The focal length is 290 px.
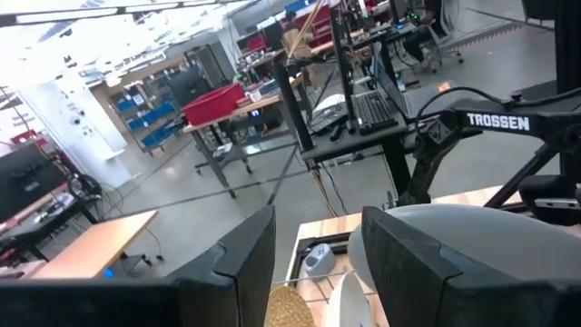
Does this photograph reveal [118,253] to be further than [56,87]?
No

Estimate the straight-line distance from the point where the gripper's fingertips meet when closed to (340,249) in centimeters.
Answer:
84.6

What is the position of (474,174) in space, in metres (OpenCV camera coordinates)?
(1.419, 0.066, 2.287)

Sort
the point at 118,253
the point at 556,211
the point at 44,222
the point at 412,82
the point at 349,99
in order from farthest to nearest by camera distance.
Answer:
the point at 412,82 → the point at 44,222 → the point at 118,253 → the point at 349,99 → the point at 556,211

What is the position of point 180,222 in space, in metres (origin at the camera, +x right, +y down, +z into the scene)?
(-1.351, 0.666, 3.514)

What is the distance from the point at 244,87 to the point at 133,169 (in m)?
3.70

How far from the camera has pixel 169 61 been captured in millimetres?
5122

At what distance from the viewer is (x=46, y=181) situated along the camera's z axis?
244.0cm

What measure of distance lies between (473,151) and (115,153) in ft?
18.14

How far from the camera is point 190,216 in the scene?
11.570 ft

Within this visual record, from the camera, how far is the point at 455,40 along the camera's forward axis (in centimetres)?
437.5

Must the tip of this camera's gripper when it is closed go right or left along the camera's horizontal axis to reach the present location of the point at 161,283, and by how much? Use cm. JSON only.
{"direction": "left", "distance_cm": 2.6}

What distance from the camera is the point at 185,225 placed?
132.49 inches

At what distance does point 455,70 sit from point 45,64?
5.90 meters

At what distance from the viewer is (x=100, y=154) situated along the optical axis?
5.13m

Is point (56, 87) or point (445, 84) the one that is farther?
point (56, 87)

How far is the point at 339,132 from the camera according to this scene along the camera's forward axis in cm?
131.7

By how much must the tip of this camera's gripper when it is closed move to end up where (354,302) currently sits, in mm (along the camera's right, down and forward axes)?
(112, 251, 471)

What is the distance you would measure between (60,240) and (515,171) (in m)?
3.66

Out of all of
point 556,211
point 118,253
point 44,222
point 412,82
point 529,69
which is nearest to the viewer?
point 556,211

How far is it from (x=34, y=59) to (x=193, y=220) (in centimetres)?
337.7

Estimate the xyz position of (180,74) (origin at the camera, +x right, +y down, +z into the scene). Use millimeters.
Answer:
(-1607, -1302, 4170)

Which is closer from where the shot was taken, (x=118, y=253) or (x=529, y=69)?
(x=118, y=253)

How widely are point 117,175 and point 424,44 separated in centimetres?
558.0

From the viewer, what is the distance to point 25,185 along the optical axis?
2316 mm

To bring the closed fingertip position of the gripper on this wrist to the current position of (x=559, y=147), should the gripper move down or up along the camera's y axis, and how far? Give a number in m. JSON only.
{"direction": "up", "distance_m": 0.044}

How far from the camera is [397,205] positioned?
2.740 feet
